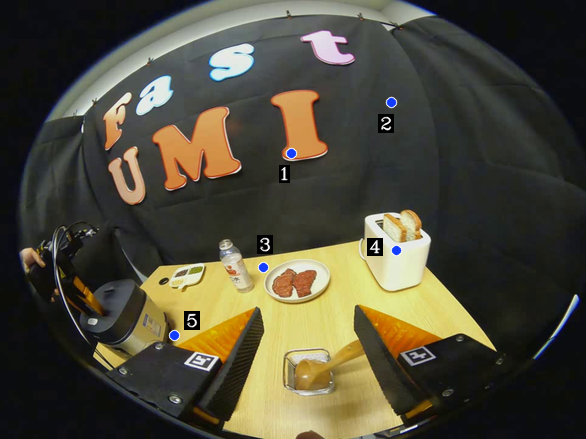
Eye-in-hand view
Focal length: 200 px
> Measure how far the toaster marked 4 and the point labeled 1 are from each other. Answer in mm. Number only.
500
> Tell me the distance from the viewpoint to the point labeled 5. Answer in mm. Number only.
397
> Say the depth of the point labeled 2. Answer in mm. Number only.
547
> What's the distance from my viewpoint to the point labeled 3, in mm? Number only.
700
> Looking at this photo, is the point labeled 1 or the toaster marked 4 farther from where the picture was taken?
point labeled 1
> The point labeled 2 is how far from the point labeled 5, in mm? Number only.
1159
